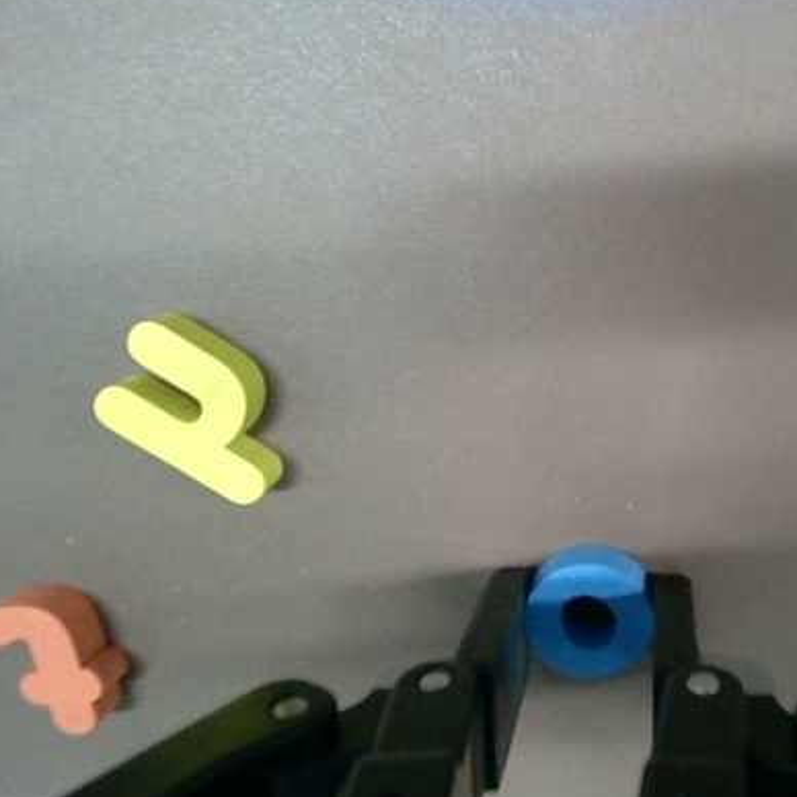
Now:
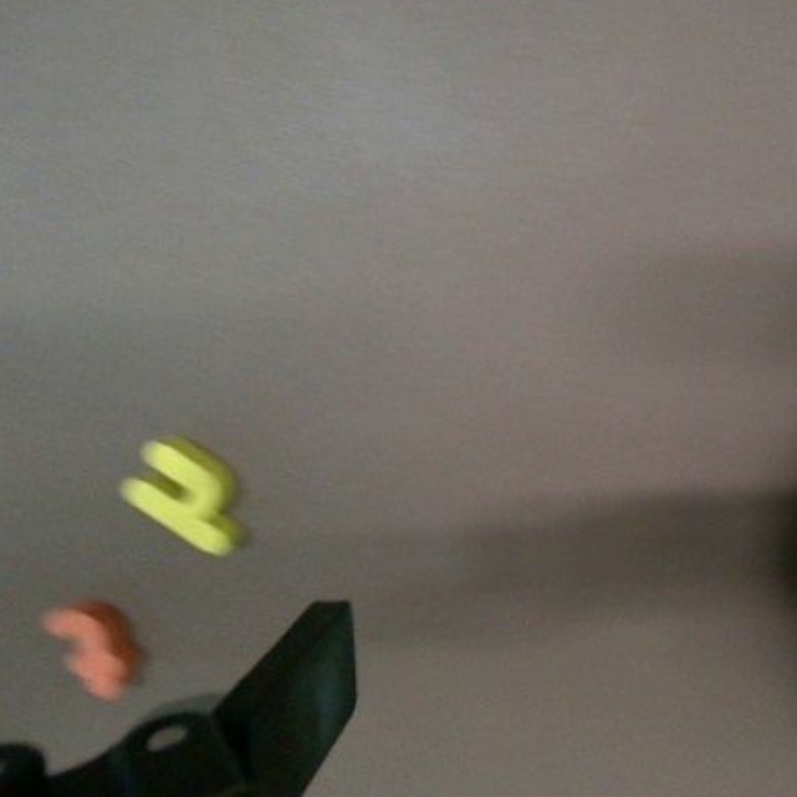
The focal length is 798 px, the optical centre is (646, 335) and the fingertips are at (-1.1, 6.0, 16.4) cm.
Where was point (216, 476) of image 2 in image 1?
[237, 373]
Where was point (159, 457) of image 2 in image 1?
[152, 346]
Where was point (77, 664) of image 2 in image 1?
[28, 685]
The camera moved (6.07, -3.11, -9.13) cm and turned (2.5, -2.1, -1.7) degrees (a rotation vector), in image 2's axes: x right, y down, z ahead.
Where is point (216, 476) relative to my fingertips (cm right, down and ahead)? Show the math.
In image 1: (237, 373)
Lens distortion: small
Without the rotation = (237, 373) rotated by (-2.5, 2.1, 1.7) degrees = (271, 395)
Disparity in y = 395 - 476 = -81 px
Pixels from centre = 395 - 335 = 60 px
Depth = (focal length * move down - pixels from centre * move ahead) / disparity = (798 * (-3.11) - 60 * (-9.13)) / (-81) = (-2481.78 - (-547.8)) / (-81) = -1933.98 / (-81) = 23.9 cm
Right of the camera = (x - centre x) * depth / focal length = (216 - 646) * 23.9 / 798 = -12.9 cm
Down from the camera = (y - centre y) * depth / focal length = (476 - 335) * 23.9 / 798 = 4.2 cm
From the fingertips = (right, down, depth) - fingertips = (-12.9, 4.2, 23.9) - (-1.1, 6.0, 16.4) = (-11.8, -1.8, 7.5) cm
If I closed now, would that point be between the fingertips? no
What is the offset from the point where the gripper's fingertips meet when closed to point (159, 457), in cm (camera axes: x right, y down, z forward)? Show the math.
In image 1: (152, 346)
Lens distortion: small
Without the rotation = (152, 346) rotated by (-2.5, 2.1, 1.7) degrees = (190, 366)
Disparity in y = 366 - 457 = -91 px
Pixels from centre = 366 - 335 = 31 px
Depth = (focal length * move down - pixels from centre * move ahead) / disparity = (798 * (-3.11) - 31 * (-9.13)) / (-91) = (-2481.78 - (-283.03)) / (-91) = -2198.75 / (-91) = 24.2 cm
Right of the camera = (x - centre x) * depth / focal length = (159 - 646) * 24.2 / 798 = -14.8 cm
Down from the camera = (y - centre y) * depth / focal length = (457 - 335) * 24.2 / 798 = 3.7 cm
From the fingertips = (right, down, depth) - fingertips = (-14.8, 3.7, 24.2) - (-1.1, 6.0, 16.4) = (-13.7, -2.3, 7.8) cm
If I closed now, would that point be between the fingertips? no
